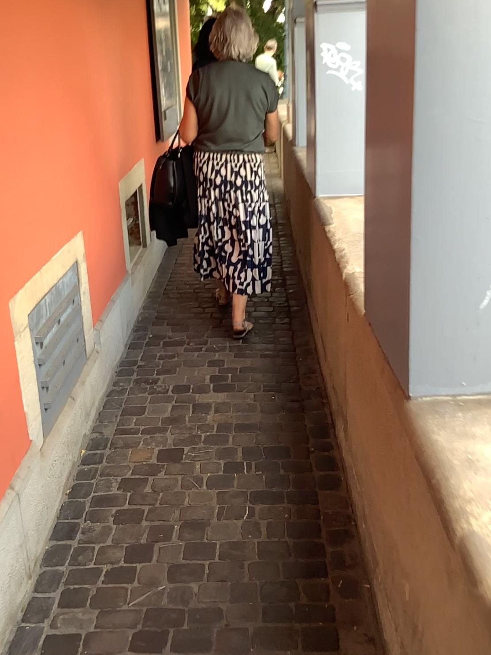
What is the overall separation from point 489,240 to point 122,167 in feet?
9.25

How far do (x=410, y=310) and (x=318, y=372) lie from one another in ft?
6.37

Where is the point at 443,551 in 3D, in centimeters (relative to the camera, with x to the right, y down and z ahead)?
(32, 36, 115)

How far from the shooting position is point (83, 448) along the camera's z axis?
271 cm

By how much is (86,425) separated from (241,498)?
2.46 feet

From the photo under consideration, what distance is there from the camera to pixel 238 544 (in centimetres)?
221

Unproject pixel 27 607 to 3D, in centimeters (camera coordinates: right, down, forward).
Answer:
(-60, 77, 199)

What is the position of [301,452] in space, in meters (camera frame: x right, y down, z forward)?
(0.21, 0.47, 2.70)

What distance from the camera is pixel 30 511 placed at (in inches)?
79.5

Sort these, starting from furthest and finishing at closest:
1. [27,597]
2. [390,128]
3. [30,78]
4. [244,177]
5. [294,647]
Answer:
1. [244,177]
2. [30,78]
3. [27,597]
4. [294,647]
5. [390,128]

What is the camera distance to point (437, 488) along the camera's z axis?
4.00ft

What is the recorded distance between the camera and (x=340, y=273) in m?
3.18

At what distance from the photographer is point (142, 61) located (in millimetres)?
4481

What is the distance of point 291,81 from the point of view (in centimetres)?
364

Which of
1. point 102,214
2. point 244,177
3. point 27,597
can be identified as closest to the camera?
point 27,597

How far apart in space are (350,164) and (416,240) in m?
2.06

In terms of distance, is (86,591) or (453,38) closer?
(453,38)

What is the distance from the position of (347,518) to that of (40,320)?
1180mm

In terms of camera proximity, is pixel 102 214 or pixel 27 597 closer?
pixel 27 597

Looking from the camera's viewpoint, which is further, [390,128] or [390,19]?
[390,128]

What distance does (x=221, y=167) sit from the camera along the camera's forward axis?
141 inches

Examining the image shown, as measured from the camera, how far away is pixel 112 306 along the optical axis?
137 inches

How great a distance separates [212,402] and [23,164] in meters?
1.37
